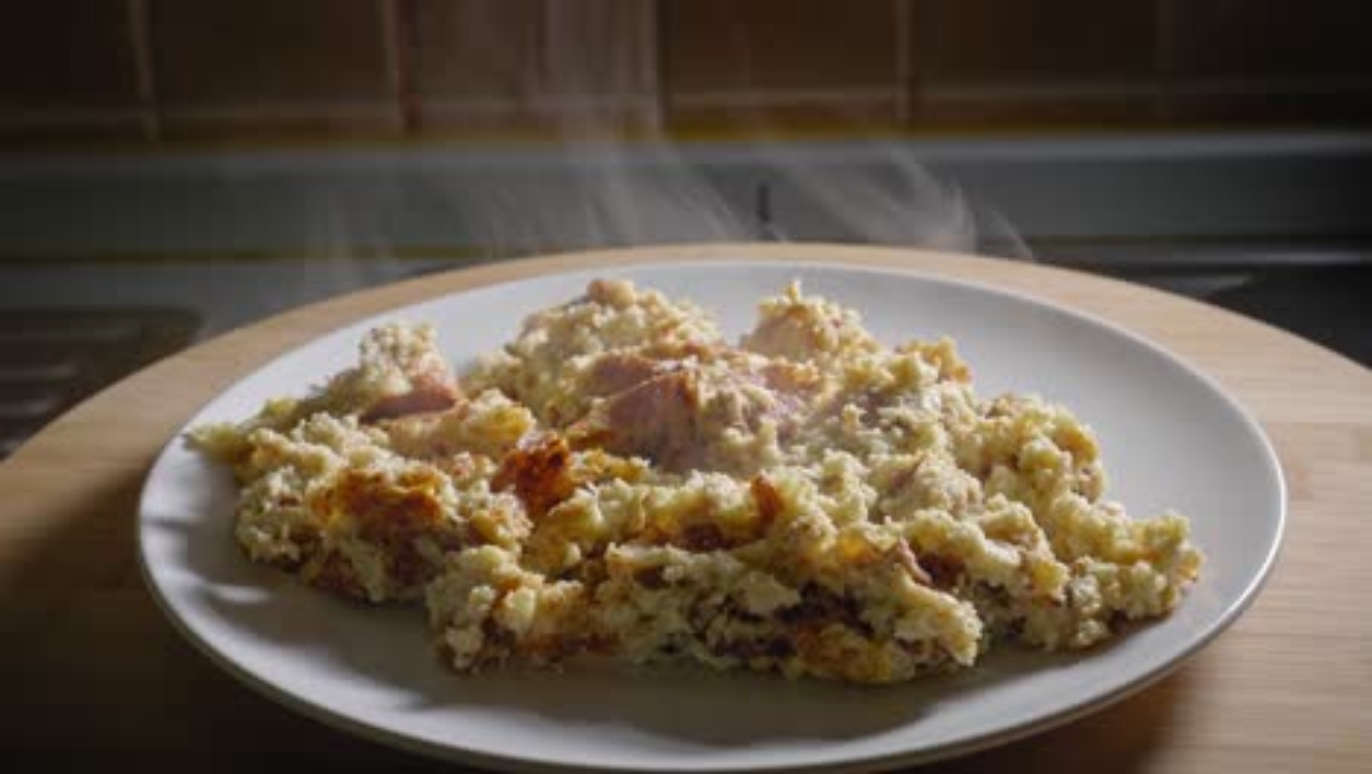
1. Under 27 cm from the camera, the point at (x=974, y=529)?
No.
